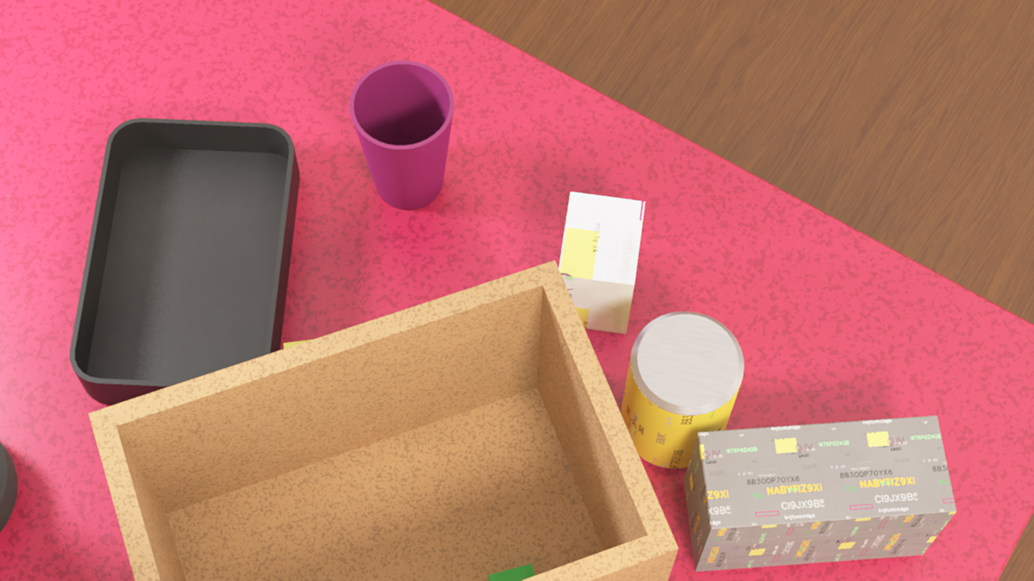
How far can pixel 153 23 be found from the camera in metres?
1.32

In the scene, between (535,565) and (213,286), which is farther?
(213,286)

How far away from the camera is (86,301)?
3.866ft

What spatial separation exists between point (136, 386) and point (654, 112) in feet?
3.89

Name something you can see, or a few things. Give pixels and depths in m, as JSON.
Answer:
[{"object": "box", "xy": [601, 258], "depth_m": 1.144}, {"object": "tray", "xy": [184, 254], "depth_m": 1.231}]

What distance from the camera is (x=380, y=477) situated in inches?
45.54

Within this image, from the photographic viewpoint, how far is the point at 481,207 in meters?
1.25

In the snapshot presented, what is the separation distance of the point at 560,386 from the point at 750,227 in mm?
242

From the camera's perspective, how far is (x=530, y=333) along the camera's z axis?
1098 mm

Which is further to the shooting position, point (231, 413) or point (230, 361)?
point (230, 361)

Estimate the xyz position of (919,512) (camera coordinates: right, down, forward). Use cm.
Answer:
(25.5, 14.1, 105.2)

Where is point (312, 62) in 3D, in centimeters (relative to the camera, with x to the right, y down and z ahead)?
(-16.2, -18.0, 131.0)

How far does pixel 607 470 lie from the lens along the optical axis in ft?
3.36

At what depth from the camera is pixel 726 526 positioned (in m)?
1.05

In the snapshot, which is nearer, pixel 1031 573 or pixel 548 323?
pixel 548 323

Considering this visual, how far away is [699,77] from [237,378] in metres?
1.33

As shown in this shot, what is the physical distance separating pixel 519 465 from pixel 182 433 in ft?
0.81

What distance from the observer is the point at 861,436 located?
3.524ft
